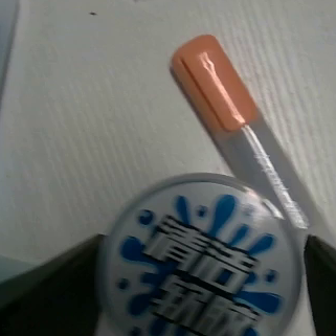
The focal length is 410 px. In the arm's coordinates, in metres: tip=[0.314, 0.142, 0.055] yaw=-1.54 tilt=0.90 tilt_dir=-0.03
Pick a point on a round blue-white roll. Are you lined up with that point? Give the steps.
Round blue-white roll: pixel (200, 272)
Where the gripper would land if it went straight down: (207, 246)
Gap right in the picture ≈ -0.003 m
Gap up in the picture ≈ -0.006 m
Picture right, in the arm's axes = (cos(yaw), sin(yaw)) = (cos(-1.54), sin(-1.54)) = (0.031, -1.000)
Picture up, in the arm's axes = (-sin(yaw), cos(yaw)) = (1.000, 0.031)
Move = gap right · picture right + gap up · picture up = -0.003 · (0.031, -1.000) + (-0.006) · (1.000, 0.031) = (-0.006, 0.003) m
Target = tip + move = (0.314, 0.142) + (-0.006, 0.003) = (0.308, 0.145) m
Length of the move = √((-0.006)² + 0.003²) = 0.007 m
Lined up (within 0.02 m)? 0.007 < 0.02, so yes
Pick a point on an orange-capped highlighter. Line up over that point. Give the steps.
Orange-capped highlighter: pixel (216, 85)
Where the gripper would land if it went straight down: (207, 246)
Gap right in the picture ≈ 0.004 m
Gap up in the picture ≈ 0.067 m
Picture right, in the arm's axes = (cos(yaw), sin(yaw)) = (cos(-1.54), sin(-1.54)) = (0.031, -1.000)
Picture up, in the arm's axes = (-sin(yaw), cos(yaw)) = (1.000, 0.031)
Move = gap right · picture right + gap up · picture up = 0.004 · (0.031, -1.000) + 0.067 · (1.000, 0.031) = (0.067, -0.002) m
Target = tip + move = (0.314, 0.142) + (0.067, -0.002) = (0.381, 0.140) m
Length of the move = √(0.067² + (-0.002)²) = 0.067 m
Lined up already (within 0.02 m)? 0.067 ≥ 0.02, so no
